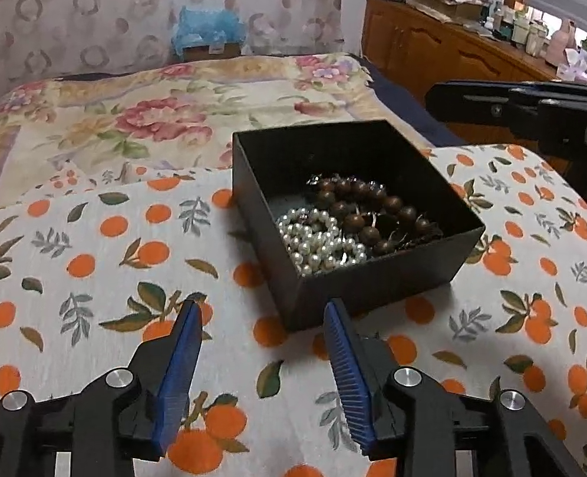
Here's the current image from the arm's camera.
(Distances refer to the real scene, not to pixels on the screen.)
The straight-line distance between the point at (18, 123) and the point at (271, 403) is 111.6 centimeters.
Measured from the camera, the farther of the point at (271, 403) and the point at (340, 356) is the point at (271, 403).
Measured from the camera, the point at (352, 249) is 23.1 centimeters away.
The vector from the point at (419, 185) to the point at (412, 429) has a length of 21.5 centimeters.
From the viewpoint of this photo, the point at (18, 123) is 81.5 centimeters away.
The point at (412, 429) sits 6.4 centimeters from the camera.
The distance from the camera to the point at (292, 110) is 100.2 centimeters.
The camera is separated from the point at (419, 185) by 25.3 centimeters.
